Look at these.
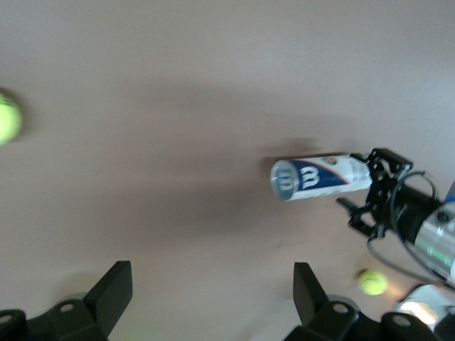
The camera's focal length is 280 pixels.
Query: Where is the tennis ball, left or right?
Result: right
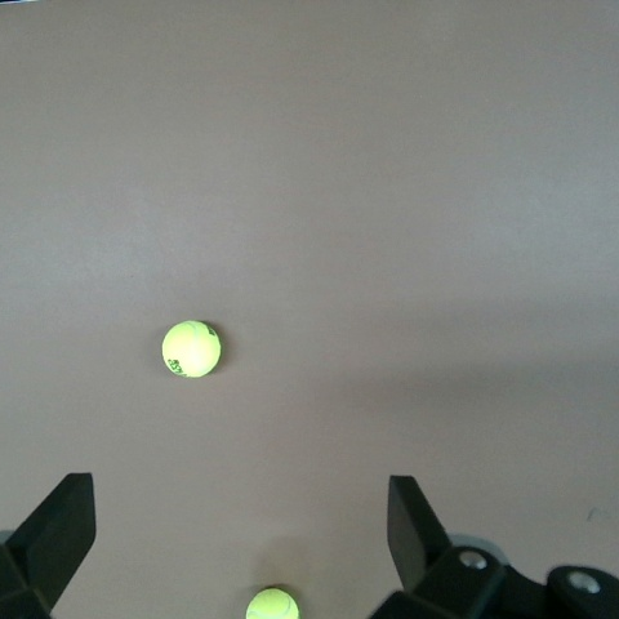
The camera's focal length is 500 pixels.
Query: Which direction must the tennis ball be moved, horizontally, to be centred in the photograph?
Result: right
